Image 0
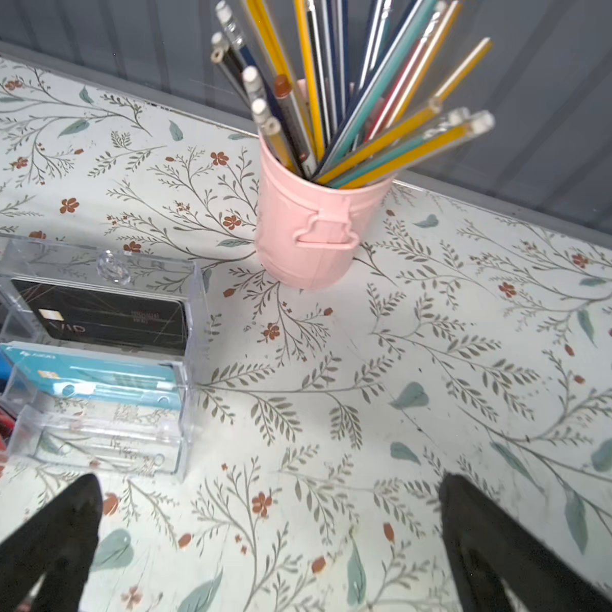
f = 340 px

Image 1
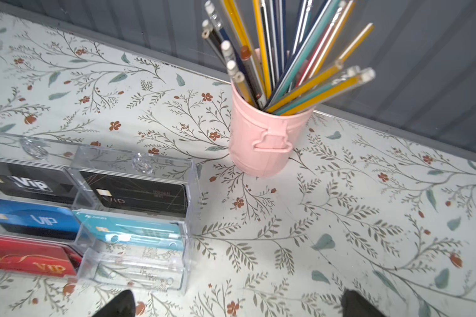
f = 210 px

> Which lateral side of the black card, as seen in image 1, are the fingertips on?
Right.
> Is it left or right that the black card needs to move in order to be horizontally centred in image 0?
Right.
